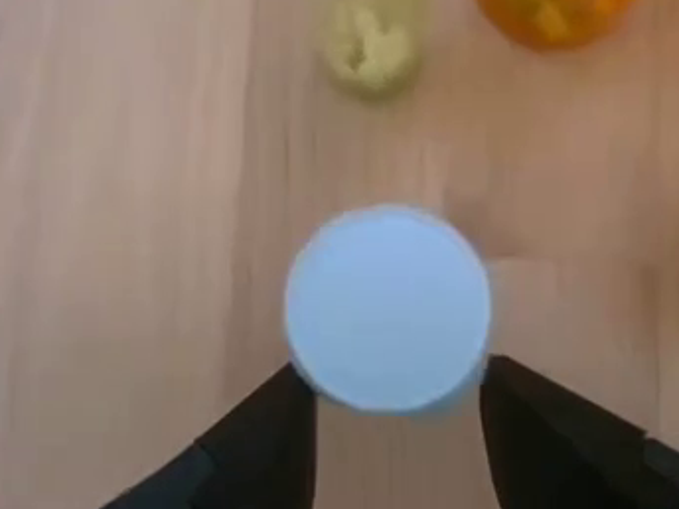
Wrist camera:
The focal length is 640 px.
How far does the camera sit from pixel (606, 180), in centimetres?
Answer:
14.5 cm
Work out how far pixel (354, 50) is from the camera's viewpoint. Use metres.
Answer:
0.141 m
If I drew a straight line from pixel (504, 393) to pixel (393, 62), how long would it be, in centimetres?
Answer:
8.1 cm
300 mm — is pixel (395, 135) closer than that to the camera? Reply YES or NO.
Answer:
YES
